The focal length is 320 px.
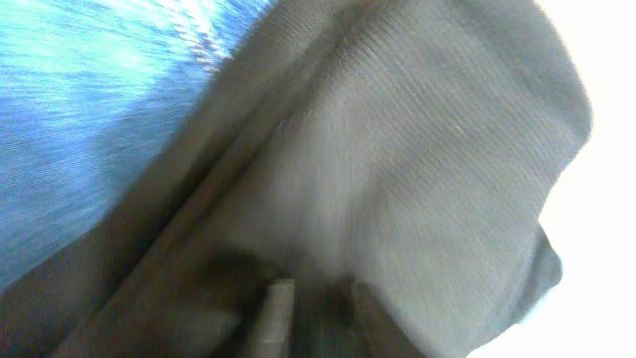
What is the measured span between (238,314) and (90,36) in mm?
99

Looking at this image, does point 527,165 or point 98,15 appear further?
point 527,165

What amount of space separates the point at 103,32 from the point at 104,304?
89mm

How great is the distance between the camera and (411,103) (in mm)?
116

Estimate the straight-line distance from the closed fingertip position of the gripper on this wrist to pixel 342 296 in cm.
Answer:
1.3

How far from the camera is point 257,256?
4.16 inches

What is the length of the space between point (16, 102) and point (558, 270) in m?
0.24

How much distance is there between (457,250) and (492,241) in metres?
0.02

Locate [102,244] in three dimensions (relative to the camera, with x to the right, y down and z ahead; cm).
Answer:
(-7.4, 2.2, 10.9)

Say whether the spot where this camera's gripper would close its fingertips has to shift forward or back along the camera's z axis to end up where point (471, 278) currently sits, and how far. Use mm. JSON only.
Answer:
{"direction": "forward", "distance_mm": 28}

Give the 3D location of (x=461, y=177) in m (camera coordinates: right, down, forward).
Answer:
(0.052, -0.001, 0.119)

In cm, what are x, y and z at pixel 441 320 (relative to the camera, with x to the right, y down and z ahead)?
(4.6, 5.3, 12.0)

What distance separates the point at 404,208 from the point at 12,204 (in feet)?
0.42

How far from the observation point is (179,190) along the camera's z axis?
11.0 cm

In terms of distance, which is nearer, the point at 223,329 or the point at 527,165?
the point at 223,329

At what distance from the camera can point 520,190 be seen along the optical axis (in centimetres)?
12.8

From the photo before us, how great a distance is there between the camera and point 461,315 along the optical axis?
12.4 centimetres

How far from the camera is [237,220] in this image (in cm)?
10.5

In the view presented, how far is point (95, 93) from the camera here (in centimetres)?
10.3

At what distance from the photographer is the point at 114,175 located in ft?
0.36

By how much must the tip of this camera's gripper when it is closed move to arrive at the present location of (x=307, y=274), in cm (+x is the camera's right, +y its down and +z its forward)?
(-0.3, -0.3, 1.0)

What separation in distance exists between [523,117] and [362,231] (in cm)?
8.0

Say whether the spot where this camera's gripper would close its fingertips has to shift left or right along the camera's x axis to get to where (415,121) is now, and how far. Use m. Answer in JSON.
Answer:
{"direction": "right", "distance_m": 0.036}

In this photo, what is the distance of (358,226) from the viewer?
0.11 metres
